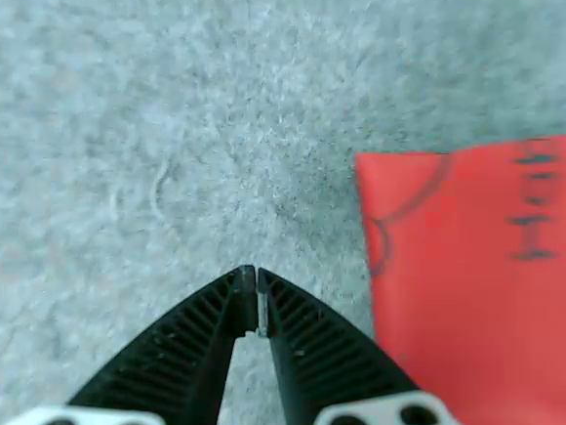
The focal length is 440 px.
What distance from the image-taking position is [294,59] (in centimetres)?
15.7

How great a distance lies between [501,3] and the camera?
16.5cm

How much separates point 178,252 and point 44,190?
5.0 centimetres

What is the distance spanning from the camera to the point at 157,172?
15.6 centimetres

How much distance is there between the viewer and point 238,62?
6.11 inches

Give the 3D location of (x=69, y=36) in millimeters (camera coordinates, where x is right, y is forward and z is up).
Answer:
(-72, 148, 59)

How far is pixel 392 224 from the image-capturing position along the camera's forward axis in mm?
163

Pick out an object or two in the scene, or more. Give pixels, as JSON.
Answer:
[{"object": "red shirt", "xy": [480, 272]}]

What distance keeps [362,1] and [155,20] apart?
73 mm

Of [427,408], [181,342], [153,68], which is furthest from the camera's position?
[153,68]

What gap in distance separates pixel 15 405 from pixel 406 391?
0.150 m

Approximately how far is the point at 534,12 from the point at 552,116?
40 millimetres

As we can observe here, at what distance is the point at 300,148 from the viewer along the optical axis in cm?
16.2

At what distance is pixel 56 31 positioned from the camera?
0.484 feet

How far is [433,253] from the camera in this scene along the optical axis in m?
0.162

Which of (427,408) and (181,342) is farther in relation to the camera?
(181,342)

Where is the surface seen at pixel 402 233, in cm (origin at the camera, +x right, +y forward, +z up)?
(4.3, 16.3, -0.7)

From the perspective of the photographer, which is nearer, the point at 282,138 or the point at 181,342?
the point at 181,342
